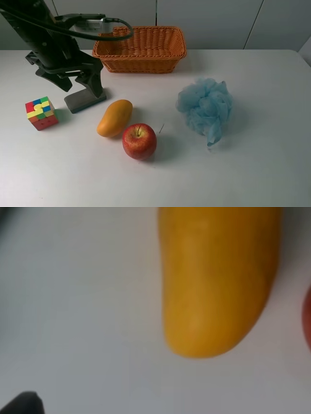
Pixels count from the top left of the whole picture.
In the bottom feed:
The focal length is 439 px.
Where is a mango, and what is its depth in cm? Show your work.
Pixel: (220, 238)
Endpoints: (159, 240), (280, 240)
Size in the image = 280 - 159 = 121 px
True size ~ 6.3 cm
Depth = focal length * true size / size in the image = 439 * 6.3 / 121 = 22.9 cm
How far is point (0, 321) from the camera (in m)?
0.25
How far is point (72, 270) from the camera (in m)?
0.25
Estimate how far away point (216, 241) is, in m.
0.21
